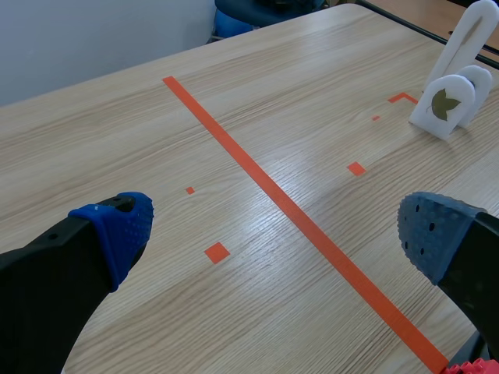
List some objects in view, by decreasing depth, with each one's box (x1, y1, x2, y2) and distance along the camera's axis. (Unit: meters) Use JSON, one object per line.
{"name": "orange tape square", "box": [348, 162, 366, 176], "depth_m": 0.413}
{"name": "orange tape square", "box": [205, 242, 230, 264], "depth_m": 0.331}
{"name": "orange tape strip", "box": [163, 76, 448, 374], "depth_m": 0.279}

